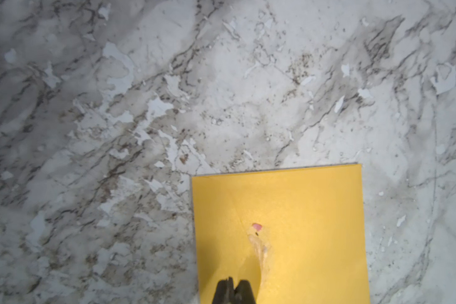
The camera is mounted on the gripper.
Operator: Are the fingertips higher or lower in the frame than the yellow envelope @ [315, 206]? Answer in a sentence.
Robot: In the frame, the fingertips appear lower than the yellow envelope @ [315, 206].
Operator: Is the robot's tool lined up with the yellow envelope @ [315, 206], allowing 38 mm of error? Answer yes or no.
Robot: no
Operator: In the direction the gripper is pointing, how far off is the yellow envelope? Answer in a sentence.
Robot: The gripper's remaining advance to be level with the yellow envelope is 45 mm.
